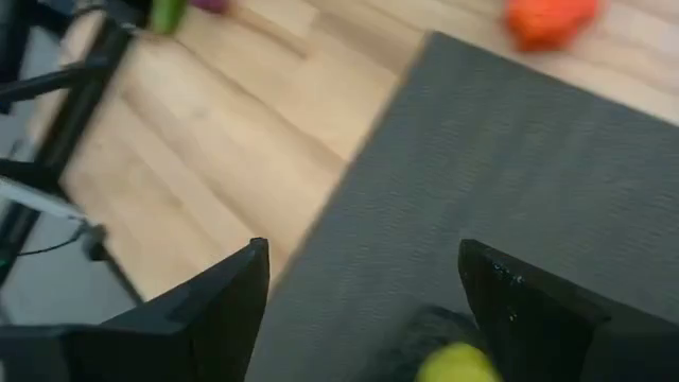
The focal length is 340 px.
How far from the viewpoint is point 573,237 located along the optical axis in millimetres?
296

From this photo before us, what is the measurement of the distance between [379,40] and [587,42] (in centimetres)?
20.1

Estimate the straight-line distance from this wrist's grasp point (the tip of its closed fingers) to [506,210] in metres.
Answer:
0.257

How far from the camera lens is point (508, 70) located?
1.094ft

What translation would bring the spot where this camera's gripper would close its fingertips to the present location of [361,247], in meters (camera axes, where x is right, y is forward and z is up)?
(0.016, 0.263, -0.041)

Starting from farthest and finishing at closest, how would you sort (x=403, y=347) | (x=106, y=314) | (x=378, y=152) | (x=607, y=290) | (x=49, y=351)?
1. (x=106, y=314)
2. (x=378, y=152)
3. (x=403, y=347)
4. (x=607, y=290)
5. (x=49, y=351)

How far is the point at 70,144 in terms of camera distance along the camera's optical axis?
60.3cm

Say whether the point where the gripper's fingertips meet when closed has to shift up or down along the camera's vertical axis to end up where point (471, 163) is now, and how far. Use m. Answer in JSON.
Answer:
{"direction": "up", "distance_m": 0.047}

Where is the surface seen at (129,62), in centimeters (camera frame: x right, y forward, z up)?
(-34.9, 57.5, 22.1)

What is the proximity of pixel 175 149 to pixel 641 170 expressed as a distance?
1.776 feet

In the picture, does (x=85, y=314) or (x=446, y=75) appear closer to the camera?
(x=446, y=75)

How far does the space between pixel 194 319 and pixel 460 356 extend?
27.3 cm

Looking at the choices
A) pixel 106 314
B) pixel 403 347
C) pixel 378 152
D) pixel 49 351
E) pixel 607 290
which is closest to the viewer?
pixel 49 351

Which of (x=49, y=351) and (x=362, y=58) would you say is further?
(x=362, y=58)

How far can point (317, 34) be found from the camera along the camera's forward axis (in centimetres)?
42.8

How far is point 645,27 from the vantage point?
0.295 m

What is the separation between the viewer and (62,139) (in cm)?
60.2

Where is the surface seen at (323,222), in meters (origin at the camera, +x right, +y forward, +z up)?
(-0.016, 0.394, -0.033)

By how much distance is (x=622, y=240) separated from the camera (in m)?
0.282

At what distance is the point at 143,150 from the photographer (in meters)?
0.534

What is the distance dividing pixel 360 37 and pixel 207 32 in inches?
9.83

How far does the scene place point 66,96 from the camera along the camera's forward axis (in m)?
0.602

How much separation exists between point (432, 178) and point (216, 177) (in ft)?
0.933

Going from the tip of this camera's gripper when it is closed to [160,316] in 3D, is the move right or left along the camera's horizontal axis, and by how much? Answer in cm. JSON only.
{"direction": "left", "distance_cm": 4.1}

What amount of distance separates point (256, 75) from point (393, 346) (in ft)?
1.215

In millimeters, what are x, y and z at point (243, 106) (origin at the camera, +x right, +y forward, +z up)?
(-126, 462, 116)

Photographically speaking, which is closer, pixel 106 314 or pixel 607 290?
pixel 607 290
